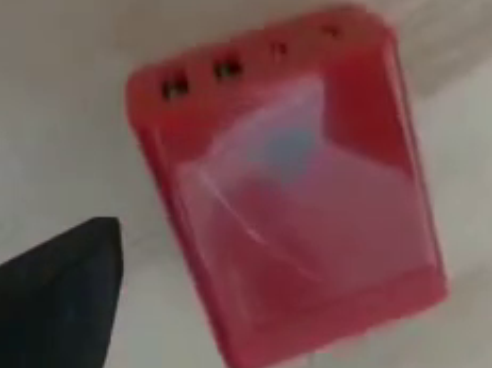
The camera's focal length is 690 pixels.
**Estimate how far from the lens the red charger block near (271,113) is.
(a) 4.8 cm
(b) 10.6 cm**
(b) 10.6 cm

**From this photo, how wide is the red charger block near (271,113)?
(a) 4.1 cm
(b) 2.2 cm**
(a) 4.1 cm

